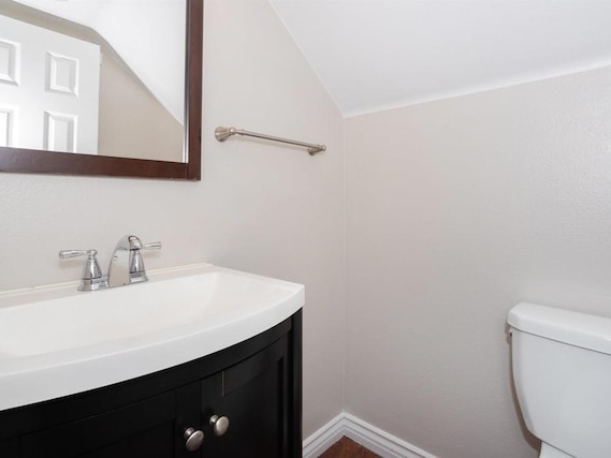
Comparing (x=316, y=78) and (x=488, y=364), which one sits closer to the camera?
(x=488, y=364)

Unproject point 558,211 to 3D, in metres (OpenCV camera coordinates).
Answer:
(0.80, -0.05, 1.09)

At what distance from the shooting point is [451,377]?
4.38 ft

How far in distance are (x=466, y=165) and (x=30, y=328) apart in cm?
137

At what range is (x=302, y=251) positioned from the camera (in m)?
1.48

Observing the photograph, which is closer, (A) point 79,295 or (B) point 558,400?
(A) point 79,295

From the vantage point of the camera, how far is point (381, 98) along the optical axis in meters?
1.47

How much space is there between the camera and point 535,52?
1.08 metres

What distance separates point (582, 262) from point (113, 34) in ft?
4.97

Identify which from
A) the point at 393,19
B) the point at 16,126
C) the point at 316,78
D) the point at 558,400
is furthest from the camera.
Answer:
the point at 316,78

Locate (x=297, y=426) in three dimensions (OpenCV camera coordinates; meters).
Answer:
(-0.02, 0.48, 0.84)

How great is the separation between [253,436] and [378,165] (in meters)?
1.16

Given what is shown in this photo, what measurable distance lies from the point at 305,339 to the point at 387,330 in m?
0.36

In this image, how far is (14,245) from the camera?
0.79m

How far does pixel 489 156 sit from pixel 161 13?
1160mm

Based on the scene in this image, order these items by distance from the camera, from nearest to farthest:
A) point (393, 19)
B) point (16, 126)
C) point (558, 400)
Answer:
point (16, 126) < point (558, 400) < point (393, 19)

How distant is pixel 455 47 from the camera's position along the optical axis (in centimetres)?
119

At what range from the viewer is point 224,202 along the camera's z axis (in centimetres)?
119

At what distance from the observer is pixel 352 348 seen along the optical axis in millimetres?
1656

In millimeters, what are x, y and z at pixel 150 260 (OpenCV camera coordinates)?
(-458, 92, 1015)

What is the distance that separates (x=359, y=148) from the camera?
160 cm

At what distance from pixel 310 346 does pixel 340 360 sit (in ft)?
0.83
